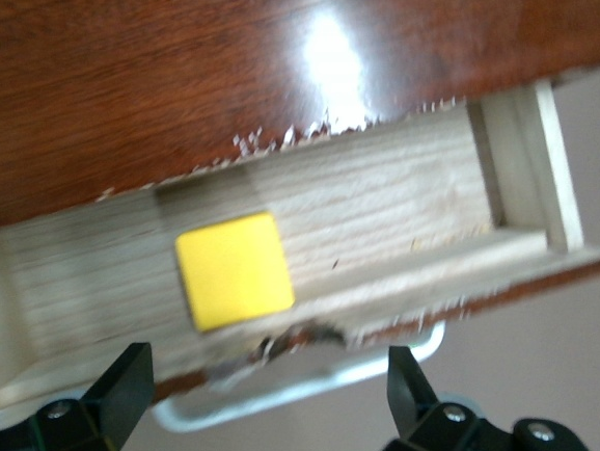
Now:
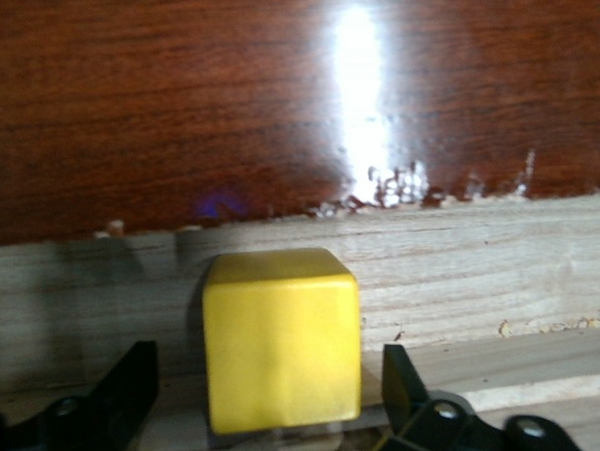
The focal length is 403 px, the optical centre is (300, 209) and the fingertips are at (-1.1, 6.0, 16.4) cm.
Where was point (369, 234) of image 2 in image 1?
[296, 194]
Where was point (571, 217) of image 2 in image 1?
[446, 154]
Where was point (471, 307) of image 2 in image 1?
[385, 234]
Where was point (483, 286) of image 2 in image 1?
[390, 217]
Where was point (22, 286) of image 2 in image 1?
[67, 273]
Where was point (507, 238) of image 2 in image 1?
[400, 179]
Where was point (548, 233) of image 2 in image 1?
[431, 169]
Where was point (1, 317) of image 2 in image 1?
[57, 297]
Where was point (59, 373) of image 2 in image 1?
[103, 329]
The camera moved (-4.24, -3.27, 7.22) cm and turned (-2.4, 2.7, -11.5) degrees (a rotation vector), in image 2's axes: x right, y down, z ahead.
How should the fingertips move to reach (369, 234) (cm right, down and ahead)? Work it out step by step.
Match in image 1: (296, 194)
Lens distortion: small
Without the rotation = (296, 194) rotated by (2.4, -2.7, 11.5) degrees = (282, 175)
Disparity in x = 282 − 369 = -87 px
Pixels from centre = 282 − 300 = -18 px
Depth = (focal length × move right − pixels from centre × move ahead) / disparity = (403 × (-4.24) − (-18) × 7.22) / (-87) = (-1708.72 − (-129.96)) / (-87) = -1578.76 / (-87) = 18.1 cm
Right of the camera = (x − centre x) × depth / focal length = (369 − 300) × 18.1 / 403 = 3.1 cm
Down from the camera = (y − centre y) × depth / focal length = (234 − 209) × 18.1 / 403 = 1.1 cm
Offset = (right, down, depth) − fingertips = (3.1, 1.1, 18.1) − (-1.1, 6.0, 16.4) = (4.2, -4.9, 1.7) cm
Between the fingers? no
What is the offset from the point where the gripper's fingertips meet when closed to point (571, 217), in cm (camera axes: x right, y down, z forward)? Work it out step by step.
Match in image 1: (446, 154)
Lens distortion: small
Without the rotation = (446, 154) rotated by (2.4, -2.7, 11.5) degrees = (435, 166)
Disparity in x = 435 − 571 = -136 px
Pixels from centre = 435 − 300 = 135 px
Depth = (focal length × move right − pixels from centre × move ahead) / disparity = (403 × (-4.24) − 135 × 7.22) / (-136) = (-1708.72 − 974.7) / (-136) = -2683.42 / (-136) = 19.7 cm
Right of the camera ≈ 13.4 cm
Down from the camera ≈ 0.4 cm
Offset = (right, down, depth) − fingertips = (13.4, 0.4, 19.7) − (-1.1, 6.0, 16.4) = (14.5, -5.6, 3.3) cm
Between the fingers? no
